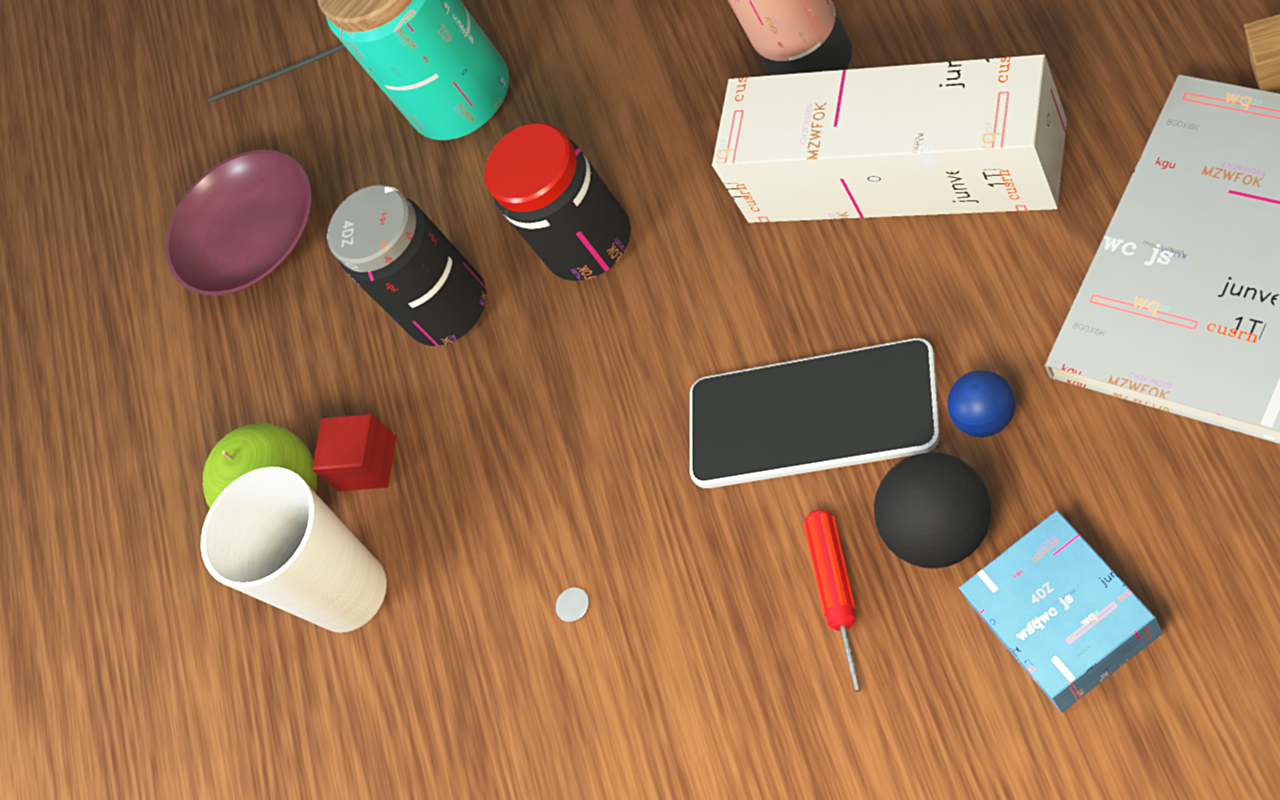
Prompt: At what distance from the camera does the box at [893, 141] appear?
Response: 1.169 m

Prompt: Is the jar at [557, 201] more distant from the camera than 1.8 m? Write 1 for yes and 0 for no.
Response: 0

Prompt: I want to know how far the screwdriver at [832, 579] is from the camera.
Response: 1.115 m

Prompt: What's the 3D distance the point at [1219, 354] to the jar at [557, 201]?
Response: 0.421 m

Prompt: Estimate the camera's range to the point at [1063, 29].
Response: 1.247 m

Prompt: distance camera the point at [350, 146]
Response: 1.447 m

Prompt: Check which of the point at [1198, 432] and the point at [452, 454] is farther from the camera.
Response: The point at [452, 454]

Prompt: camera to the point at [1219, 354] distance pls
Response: 1.086 m

